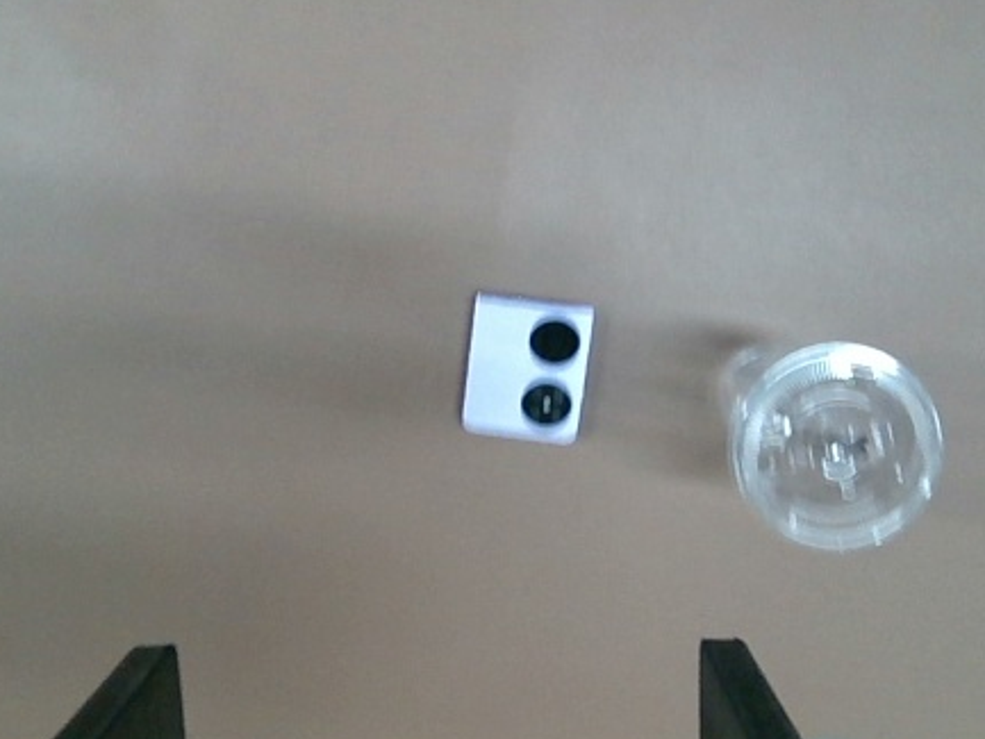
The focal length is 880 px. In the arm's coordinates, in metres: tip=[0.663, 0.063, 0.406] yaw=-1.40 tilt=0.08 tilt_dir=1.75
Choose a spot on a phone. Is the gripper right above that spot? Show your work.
Phone: at (526, 371)
Spot straight below the gripper: (527, 355)
Error right in the image ~ 0.000 m
Error up in the image ~ -0.010 m
Image right, in the arm's axes = (cos(yaw), sin(yaw)) = (cos(-1.40), sin(-1.40)) = (0.170, -0.985)
Image up, in the arm's axes = (-sin(yaw), cos(yaw)) = (0.985, 0.170)
Move = error right * image right + error up * image up = 0.000 * (0.170, -0.985) + (-0.010) * (0.985, 0.170) = (-0.010, -0.002) m
Target = tip + move = (0.663, 0.063) + (-0.010, -0.002) = (0.653, 0.061) m
Length of the move = sqrt((-0.010)**2 + (-0.002)**2) = 0.010 m
Lined up (within 0.02 m)? 0.010 < 0.02, so yes
